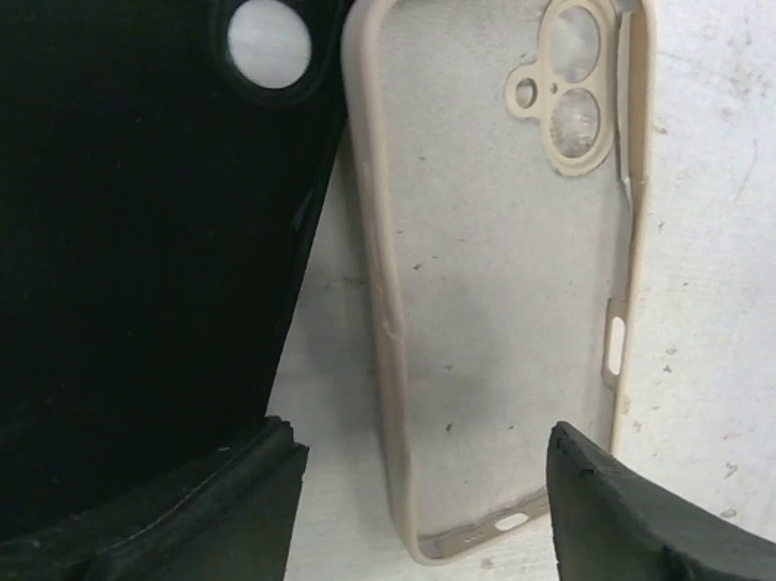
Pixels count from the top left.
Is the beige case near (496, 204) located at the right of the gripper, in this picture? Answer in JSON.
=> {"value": true}
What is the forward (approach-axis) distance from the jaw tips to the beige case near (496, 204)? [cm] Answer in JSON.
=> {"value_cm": 5.5}
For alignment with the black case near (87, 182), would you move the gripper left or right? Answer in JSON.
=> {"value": "left"}
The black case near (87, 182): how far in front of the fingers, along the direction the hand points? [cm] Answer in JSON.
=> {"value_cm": 2.0}
